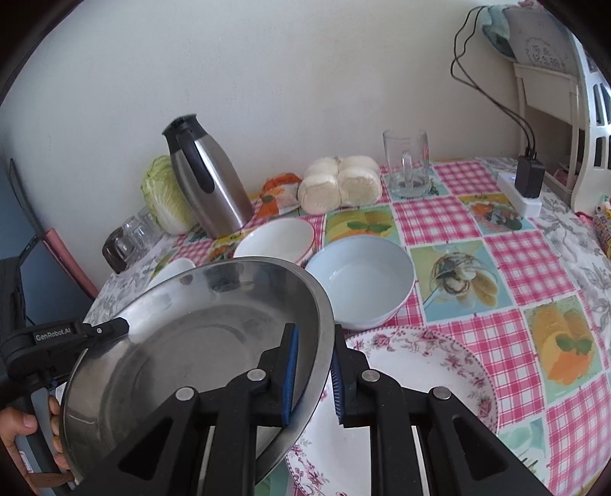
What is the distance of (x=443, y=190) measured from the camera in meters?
0.379

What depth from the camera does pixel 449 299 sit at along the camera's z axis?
0.759 feet

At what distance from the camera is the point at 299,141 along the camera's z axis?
20.79 inches

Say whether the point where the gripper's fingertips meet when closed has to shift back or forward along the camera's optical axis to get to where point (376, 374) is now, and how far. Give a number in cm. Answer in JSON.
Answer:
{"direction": "back", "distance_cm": 5.4}

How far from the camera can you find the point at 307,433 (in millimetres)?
170

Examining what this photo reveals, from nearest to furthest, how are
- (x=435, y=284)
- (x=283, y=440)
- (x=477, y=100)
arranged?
(x=283, y=440)
(x=435, y=284)
(x=477, y=100)

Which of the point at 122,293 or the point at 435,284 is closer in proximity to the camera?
the point at 435,284

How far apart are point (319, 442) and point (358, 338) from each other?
0.104 meters

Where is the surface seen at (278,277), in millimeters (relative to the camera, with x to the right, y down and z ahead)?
(-22, 7, 163)

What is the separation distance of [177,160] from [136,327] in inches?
13.78

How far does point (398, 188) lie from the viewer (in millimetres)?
392

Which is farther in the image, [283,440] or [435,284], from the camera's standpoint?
[435,284]

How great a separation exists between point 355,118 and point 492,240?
41.3cm

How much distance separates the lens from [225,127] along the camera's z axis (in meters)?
0.502

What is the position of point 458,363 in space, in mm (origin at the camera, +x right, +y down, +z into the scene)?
(133, 85, 166)

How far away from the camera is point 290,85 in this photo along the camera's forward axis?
42.2 cm

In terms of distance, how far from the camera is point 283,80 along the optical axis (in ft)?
1.360

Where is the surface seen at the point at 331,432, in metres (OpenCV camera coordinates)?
(0.019, 0.145, 0.170)

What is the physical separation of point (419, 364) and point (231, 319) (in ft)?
0.563

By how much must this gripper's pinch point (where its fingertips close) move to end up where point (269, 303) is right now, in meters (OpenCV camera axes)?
(-0.031, -0.012, 0.036)

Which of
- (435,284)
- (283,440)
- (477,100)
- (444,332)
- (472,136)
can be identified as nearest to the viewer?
(283,440)

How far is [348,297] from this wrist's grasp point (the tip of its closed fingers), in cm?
12.4

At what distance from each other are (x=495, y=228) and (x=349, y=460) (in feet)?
1.174

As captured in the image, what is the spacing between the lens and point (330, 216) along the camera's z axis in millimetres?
406

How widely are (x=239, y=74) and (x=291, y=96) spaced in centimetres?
14.4

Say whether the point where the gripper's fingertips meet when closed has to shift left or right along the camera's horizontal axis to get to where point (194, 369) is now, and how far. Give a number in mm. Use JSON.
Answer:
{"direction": "left", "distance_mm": 84}

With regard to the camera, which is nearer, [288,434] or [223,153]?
[288,434]
